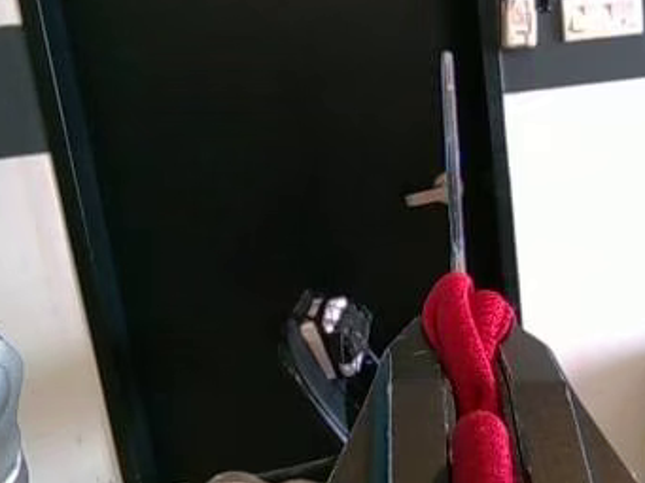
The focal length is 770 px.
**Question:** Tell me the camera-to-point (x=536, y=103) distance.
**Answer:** 1.40 m.

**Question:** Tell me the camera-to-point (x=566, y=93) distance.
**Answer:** 1.40 m.

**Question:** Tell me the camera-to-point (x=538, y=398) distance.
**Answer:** 0.08 m.

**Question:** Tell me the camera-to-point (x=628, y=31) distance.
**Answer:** 1.37 m.

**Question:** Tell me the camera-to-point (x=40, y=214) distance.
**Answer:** 1.36 m.

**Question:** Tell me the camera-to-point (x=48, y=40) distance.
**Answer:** 1.27 m.

